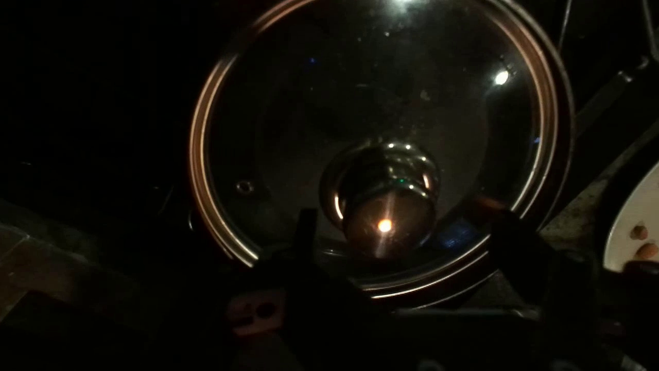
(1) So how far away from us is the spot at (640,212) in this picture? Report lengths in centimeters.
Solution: 31.4 centimeters
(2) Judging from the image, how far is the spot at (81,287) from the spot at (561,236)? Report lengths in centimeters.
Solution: 41.5 centimeters
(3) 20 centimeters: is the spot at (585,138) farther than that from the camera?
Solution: yes
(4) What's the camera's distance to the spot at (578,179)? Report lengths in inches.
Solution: 11.5 inches
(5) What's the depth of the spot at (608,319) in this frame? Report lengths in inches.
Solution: 4.5 inches
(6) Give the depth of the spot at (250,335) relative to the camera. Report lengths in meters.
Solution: 0.113 meters
